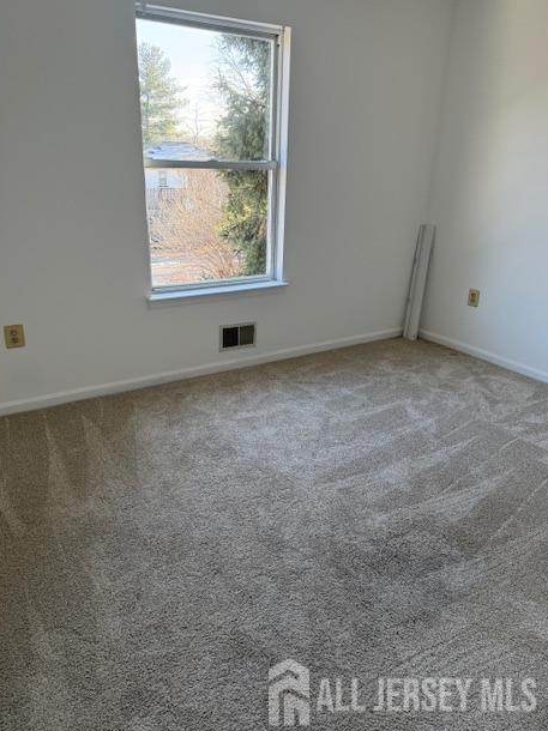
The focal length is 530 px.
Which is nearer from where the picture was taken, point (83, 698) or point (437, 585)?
point (83, 698)

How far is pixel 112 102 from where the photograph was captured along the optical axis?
2.47 metres

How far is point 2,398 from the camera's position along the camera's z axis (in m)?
2.63

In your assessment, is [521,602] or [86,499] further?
[86,499]

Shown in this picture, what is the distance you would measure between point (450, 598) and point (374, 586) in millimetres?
230

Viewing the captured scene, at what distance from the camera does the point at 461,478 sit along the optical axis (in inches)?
88.0

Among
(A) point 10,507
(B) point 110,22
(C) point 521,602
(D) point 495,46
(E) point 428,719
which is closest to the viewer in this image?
(E) point 428,719

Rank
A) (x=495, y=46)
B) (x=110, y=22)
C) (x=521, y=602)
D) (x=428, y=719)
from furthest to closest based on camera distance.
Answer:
(x=495, y=46), (x=110, y=22), (x=521, y=602), (x=428, y=719)

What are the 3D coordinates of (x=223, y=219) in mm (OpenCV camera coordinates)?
(-291, -842, 3035)

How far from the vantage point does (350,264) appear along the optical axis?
355 centimetres

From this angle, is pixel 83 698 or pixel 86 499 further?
pixel 86 499

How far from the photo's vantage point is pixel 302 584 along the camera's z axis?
5.44 feet

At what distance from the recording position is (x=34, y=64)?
7.39 feet

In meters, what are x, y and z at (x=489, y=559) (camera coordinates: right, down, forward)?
(0.74, 0.66, 1.79)

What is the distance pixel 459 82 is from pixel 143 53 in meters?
2.07

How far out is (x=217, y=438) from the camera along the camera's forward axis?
2.49m

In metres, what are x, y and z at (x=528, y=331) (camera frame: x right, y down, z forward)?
(1.60, -0.21, 3.29)

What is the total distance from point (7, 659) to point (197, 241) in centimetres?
220

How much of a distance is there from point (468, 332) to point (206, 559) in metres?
2.64

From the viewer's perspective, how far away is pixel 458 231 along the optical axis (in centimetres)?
359

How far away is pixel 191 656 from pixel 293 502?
2.44 ft

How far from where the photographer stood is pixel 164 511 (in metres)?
1.98

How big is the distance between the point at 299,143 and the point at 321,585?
2429 millimetres
